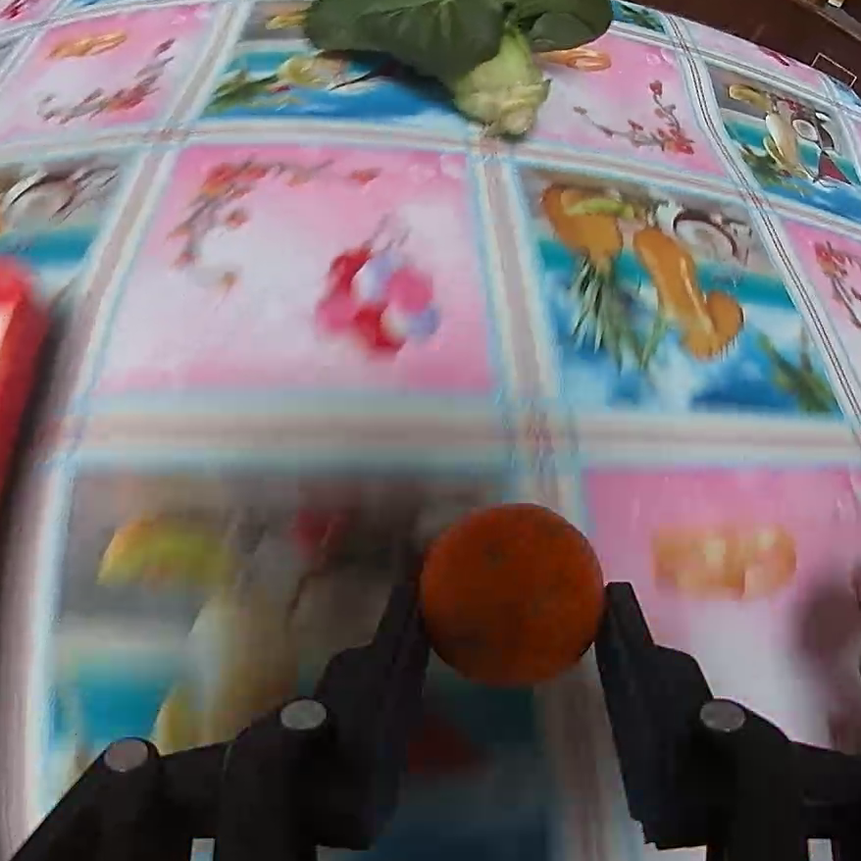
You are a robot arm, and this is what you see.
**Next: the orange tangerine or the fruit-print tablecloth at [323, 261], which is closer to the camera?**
the orange tangerine

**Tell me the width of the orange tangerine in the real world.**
1.3 inches

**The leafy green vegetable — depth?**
8.2 inches

